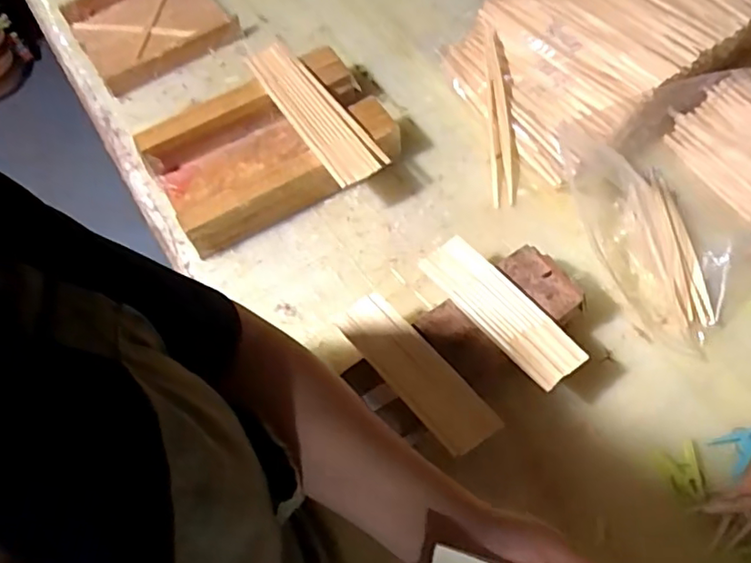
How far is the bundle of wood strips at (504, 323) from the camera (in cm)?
57.5
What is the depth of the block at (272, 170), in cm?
72.2
